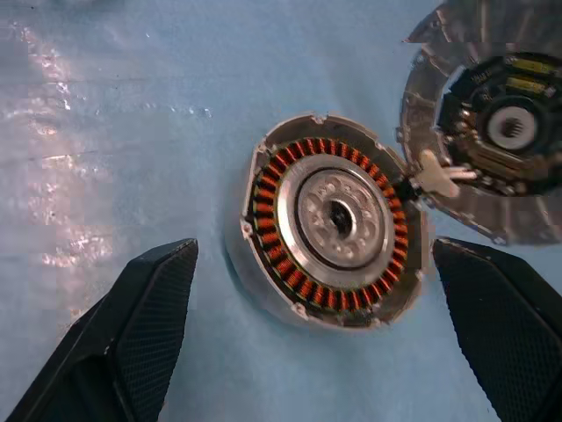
Input: Of the housing at x=334, y=220 and pixel x=300, y=316, which is a longer way from the camera?
Output: the housing at x=334, y=220
Input: Estimate the camera's range to pixel x=319, y=118. (in centimetres) A rough figure will do.
Output: 18 centimeters
Input: Depth comparison between pixel x=127, y=396 and pixel x=366, y=134: which is farther?
Output: pixel x=366, y=134
Input: depth from camera for pixel x=258, y=295
(in centimetres) A rough figure will do.
Output: 16 centimeters
Input: Could you estimate how far pixel x=285, y=139 is from the camera, in centimetres? A rough figure will do.
Output: 18 centimeters
